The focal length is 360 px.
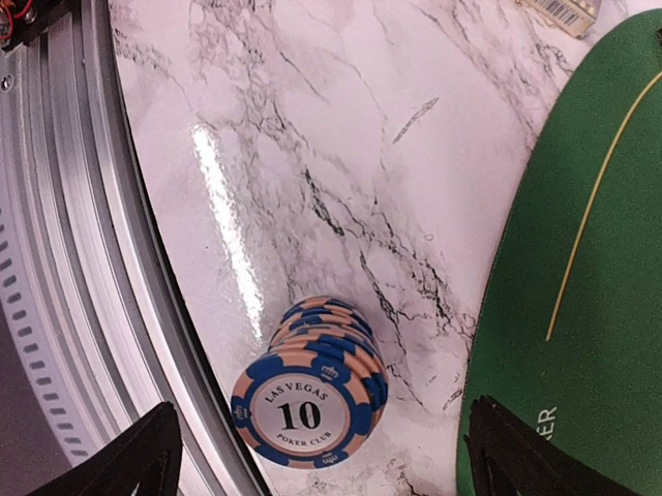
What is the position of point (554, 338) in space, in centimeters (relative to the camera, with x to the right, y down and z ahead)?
(10.7, 4.3, 13.7)

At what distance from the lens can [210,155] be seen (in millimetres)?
145

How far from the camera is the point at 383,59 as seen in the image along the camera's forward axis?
0.449ft

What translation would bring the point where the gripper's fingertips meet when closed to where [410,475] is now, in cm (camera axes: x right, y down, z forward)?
(4.2, 6.3, 5.5)

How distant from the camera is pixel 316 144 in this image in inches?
5.57

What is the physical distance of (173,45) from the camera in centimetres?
14.3

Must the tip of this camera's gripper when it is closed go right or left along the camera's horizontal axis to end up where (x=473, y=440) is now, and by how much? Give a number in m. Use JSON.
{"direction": "right", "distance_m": 0.043}

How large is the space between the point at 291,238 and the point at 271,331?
41 mm

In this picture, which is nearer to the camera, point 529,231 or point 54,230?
point 529,231

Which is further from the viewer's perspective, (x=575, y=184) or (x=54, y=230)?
(x=54, y=230)

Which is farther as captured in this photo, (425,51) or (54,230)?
(54,230)

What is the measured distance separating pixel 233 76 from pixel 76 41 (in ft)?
0.369

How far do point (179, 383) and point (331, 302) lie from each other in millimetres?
90

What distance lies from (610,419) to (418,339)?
134 millimetres

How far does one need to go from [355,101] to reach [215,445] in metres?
0.176

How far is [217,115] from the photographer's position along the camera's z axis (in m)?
0.144

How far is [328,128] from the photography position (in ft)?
0.462

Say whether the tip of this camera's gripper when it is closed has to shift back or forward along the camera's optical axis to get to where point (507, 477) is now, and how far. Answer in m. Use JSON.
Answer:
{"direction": "back", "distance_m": 0.022}

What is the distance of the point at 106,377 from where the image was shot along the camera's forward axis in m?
0.159

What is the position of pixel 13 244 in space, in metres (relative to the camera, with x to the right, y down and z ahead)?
(-0.186, 0.000, 0.158)

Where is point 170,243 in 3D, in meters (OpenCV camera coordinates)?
(-0.068, -0.001, 0.149)

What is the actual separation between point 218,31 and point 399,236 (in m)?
0.124

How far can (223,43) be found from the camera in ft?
0.463

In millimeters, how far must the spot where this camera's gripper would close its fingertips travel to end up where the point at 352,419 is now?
10

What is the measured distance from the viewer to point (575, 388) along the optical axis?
0.452 ft
